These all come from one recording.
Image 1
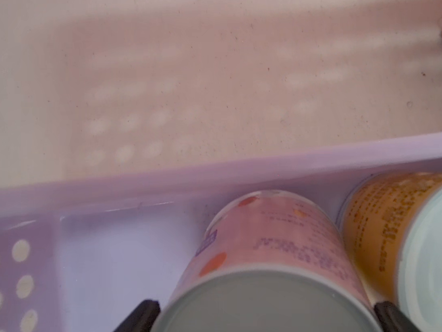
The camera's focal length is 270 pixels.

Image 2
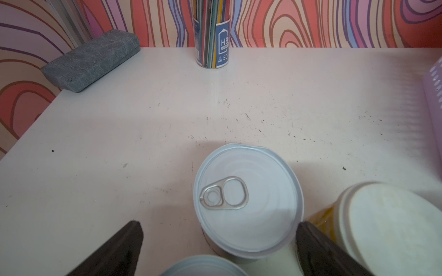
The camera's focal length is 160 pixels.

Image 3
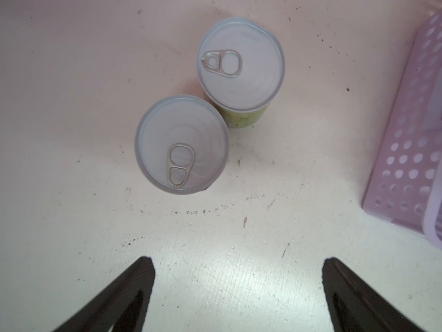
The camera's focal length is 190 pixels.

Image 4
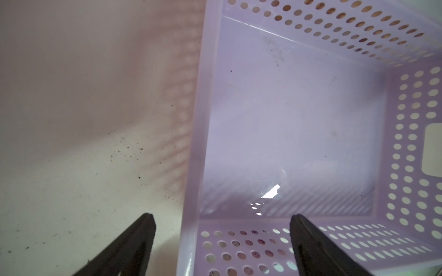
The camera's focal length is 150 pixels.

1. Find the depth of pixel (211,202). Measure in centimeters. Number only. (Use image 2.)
11.0
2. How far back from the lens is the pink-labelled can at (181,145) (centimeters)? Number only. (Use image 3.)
15.3
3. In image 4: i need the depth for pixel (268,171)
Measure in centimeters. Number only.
20.3
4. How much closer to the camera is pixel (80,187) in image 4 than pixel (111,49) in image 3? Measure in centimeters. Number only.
6.6
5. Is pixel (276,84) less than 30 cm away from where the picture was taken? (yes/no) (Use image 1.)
yes
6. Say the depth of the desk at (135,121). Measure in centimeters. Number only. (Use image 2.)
23.4
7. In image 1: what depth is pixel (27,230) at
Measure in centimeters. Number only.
13.5
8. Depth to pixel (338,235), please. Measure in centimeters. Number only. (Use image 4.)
20.0
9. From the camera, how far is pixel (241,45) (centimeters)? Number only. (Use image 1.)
15.4
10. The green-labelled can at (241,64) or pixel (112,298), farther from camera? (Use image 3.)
green-labelled can at (241,64)
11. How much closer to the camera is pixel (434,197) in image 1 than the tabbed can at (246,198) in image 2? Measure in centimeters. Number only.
2.5
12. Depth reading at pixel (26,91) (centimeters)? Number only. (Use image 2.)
26.1
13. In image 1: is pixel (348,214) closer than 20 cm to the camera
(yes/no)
yes
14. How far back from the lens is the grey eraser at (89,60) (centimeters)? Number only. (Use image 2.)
27.7
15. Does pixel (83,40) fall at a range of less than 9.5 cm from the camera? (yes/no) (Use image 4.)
no
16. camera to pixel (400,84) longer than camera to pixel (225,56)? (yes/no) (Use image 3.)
yes
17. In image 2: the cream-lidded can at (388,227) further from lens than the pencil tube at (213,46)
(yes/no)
no
